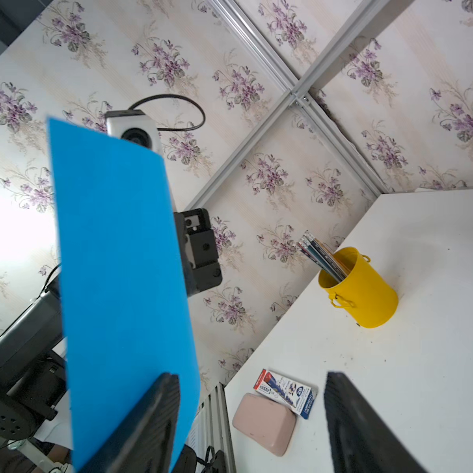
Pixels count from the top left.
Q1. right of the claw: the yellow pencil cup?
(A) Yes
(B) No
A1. (A) Yes

